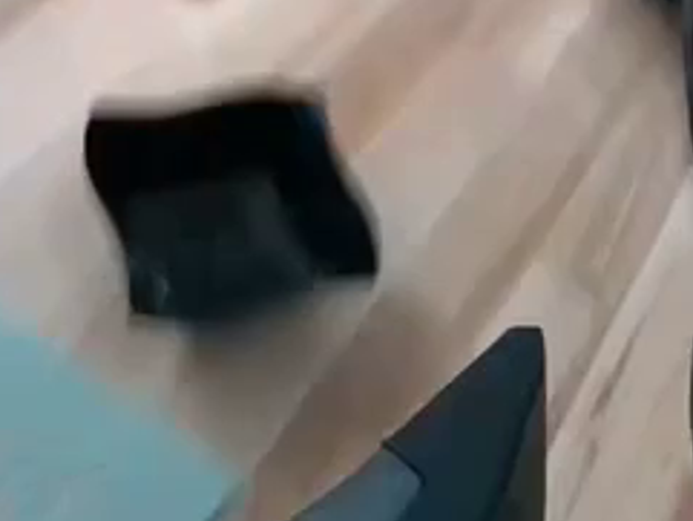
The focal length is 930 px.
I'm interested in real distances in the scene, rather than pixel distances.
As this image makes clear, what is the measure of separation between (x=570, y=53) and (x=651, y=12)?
0.068 m

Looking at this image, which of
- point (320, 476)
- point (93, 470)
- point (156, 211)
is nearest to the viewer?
point (93, 470)

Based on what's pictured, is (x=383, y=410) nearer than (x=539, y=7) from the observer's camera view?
Yes

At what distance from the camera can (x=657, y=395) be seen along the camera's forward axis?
0.378m

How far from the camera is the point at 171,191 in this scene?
366 mm

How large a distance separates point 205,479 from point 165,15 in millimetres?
279

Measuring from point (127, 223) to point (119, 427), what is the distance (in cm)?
18.4

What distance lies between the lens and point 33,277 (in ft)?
1.142

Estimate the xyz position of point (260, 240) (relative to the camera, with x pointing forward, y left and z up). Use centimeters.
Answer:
(36.6, 3.0, 0.8)

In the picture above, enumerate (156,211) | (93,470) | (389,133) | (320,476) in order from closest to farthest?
(93,470), (320,476), (156,211), (389,133)

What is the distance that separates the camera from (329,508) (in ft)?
0.217

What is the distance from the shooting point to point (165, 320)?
34.9 centimetres

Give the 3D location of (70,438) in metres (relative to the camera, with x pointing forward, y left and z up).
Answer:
(0.176, 0.046, -0.030)

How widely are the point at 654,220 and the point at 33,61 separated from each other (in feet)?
0.885

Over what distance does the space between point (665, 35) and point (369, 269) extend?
0.801 feet

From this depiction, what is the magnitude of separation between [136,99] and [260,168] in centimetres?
5.7

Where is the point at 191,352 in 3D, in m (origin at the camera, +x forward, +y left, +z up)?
(0.347, 0.052, -0.032)

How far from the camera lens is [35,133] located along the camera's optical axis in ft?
1.226

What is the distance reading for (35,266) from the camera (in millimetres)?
351

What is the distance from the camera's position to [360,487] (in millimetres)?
69

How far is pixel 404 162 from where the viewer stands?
40.5 centimetres

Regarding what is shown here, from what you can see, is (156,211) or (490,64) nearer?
(156,211)

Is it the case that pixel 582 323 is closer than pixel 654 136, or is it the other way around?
pixel 582 323
